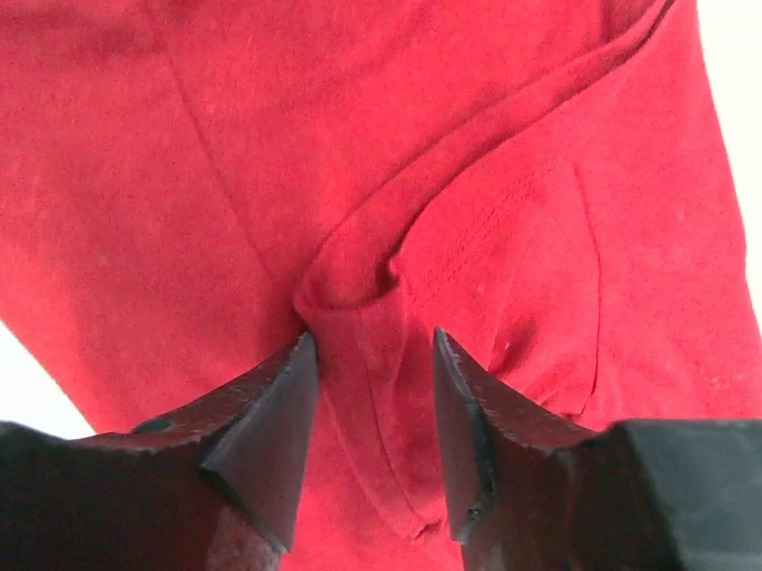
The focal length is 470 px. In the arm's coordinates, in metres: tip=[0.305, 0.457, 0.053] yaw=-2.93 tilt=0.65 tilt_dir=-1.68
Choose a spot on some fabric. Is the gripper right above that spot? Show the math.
Fabric: at (233, 175)
Where the gripper would land: (367, 329)
Offset right in the image ≈ -0.041 m
Offset up in the image ≈ 0.051 m
Image right, in the arm's axes = (cos(yaw), sin(yaw)) = (cos(-2.93), sin(-2.93)) = (-0.978, -0.210)
Image up, in the arm's axes = (-sin(yaw), cos(yaw)) = (0.210, -0.978)
Move = offset right · image right + offset up · image up = -0.041 · (-0.978, -0.210) + 0.051 · (0.210, -0.978) = (0.051, -0.041) m
Target = tip + move = (0.305, 0.457) + (0.051, -0.041) = (0.356, 0.416) m
Distance to move = √(0.051² + (-0.041)²) = 0.065 m
Lined up (within 0.02 m)? 0.065 ≥ 0.02, so no
